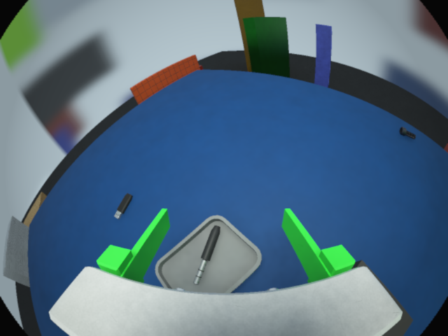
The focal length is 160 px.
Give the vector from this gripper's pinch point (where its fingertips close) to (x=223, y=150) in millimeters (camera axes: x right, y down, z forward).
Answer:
(-3, -70, 133)

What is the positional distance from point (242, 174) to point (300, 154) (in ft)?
0.306

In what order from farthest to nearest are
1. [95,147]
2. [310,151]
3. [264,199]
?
[95,147] → [310,151] → [264,199]

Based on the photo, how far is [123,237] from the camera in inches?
7.56

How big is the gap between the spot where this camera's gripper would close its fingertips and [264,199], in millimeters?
81

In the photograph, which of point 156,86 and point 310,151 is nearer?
point 310,151

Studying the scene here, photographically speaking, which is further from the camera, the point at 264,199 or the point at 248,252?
the point at 264,199

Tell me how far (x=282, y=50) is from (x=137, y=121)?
86.39 inches

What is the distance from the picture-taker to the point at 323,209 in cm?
16.3

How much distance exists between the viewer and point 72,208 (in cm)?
25.6

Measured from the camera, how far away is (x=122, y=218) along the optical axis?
0.214 metres

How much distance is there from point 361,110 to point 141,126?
1.831 ft

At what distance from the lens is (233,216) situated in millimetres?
186

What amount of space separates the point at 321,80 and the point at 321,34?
408 mm

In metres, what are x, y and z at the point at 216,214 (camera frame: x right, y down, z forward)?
(-0.009, 0.057, 0.193)

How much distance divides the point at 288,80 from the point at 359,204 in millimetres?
391

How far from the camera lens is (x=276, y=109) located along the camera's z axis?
0.306 meters

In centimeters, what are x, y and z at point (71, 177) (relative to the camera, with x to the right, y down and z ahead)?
(-48.4, 3.0, 34.3)

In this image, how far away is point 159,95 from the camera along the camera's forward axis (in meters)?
0.516

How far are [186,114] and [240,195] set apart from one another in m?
0.255

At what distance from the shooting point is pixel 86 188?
0.285m

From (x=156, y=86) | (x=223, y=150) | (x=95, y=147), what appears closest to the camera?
(x=223, y=150)

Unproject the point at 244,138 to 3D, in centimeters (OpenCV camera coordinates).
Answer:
(3.5, -4.9, 26.7)

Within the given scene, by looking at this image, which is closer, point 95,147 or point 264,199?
point 264,199

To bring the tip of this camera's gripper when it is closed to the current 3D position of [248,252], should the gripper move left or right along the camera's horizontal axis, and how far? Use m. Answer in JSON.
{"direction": "right", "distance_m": 0.025}

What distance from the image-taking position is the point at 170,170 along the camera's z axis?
257mm
